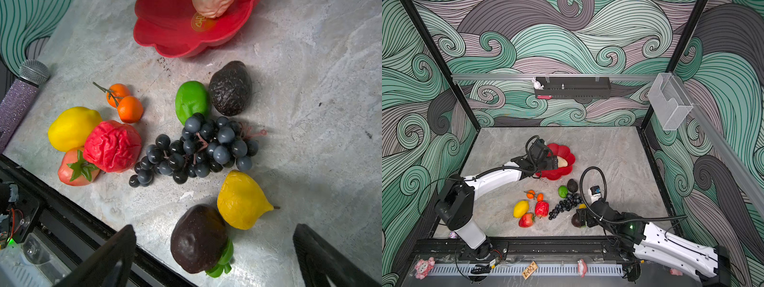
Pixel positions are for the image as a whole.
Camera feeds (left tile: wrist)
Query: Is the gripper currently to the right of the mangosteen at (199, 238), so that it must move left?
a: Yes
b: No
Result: a: Yes
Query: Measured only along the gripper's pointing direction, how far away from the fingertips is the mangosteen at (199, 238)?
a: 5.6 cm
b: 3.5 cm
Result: b: 3.5 cm
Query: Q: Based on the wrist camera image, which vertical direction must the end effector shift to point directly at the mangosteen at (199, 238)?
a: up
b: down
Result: b: down
